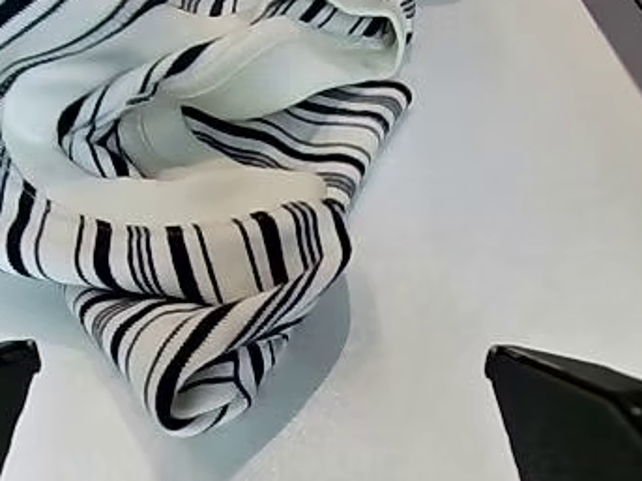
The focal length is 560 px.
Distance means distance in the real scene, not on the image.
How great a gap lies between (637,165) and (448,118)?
68 mm

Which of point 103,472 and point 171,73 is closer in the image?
point 103,472

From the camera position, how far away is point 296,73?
0.633 feet

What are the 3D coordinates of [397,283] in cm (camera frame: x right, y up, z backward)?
(2.3, -1.3, -17.4)

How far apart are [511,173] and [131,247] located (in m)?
0.14

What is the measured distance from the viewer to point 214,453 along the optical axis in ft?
0.44

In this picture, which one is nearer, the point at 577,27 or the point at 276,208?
the point at 276,208

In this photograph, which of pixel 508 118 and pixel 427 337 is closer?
pixel 427 337

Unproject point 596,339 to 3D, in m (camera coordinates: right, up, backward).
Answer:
(0.078, -0.029, -0.164)

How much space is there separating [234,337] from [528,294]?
0.311 ft

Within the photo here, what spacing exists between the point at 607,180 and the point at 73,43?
175 mm

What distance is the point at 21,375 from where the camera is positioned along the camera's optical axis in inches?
3.58

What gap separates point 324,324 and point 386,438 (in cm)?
3.8

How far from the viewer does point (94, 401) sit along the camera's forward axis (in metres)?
0.14

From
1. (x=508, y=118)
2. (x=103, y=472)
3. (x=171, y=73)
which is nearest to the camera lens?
(x=103, y=472)

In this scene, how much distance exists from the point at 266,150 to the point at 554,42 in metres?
0.15

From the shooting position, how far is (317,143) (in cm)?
20.2

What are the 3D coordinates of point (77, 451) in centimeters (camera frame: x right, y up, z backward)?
(-6.1, -5.3, -13.2)

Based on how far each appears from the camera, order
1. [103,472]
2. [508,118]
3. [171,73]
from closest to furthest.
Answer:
[103,472] → [171,73] → [508,118]

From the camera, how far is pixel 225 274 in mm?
136

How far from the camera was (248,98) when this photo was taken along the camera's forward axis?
190mm

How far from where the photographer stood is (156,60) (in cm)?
16.5

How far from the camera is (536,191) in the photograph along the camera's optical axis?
204 millimetres
